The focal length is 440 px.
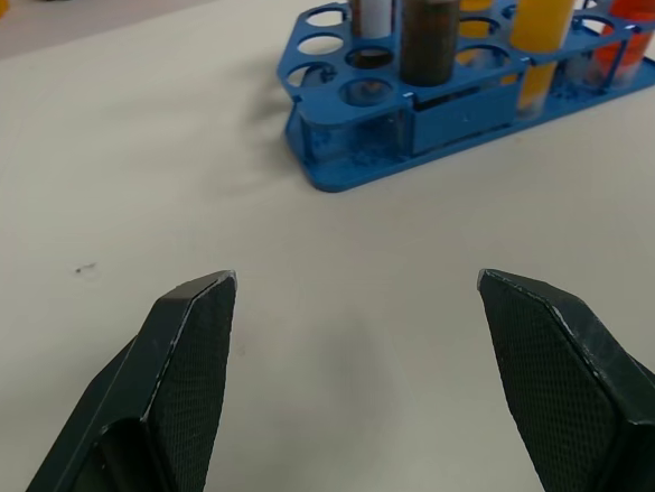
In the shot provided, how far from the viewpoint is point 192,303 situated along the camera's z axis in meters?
0.08

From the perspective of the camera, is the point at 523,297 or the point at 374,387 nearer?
the point at 523,297

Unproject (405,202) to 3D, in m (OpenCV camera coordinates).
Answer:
(0.041, -0.023, 0.234)

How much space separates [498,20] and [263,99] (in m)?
0.15

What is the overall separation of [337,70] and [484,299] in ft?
0.59

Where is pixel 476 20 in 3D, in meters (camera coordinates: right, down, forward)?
(0.090, -0.137, 0.269)

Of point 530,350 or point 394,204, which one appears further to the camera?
point 394,204

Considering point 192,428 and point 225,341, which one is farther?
point 225,341

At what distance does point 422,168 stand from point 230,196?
0.355ft

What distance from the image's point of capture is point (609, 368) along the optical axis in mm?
64

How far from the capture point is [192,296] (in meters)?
0.08

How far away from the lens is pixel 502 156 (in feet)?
0.82

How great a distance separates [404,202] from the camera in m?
0.23

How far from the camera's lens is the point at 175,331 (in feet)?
0.23

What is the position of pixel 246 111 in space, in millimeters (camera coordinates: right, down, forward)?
(-54, -90, 297)

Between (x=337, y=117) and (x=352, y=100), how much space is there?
22 millimetres

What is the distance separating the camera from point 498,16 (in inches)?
10.45

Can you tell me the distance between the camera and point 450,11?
204mm

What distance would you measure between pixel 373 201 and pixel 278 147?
74mm

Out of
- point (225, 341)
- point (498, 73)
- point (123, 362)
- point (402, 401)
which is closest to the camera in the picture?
point (123, 362)

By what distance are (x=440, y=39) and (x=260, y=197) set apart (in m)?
0.12

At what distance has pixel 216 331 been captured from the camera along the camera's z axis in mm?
88

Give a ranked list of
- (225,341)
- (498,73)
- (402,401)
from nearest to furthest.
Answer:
(225,341) → (402,401) → (498,73)
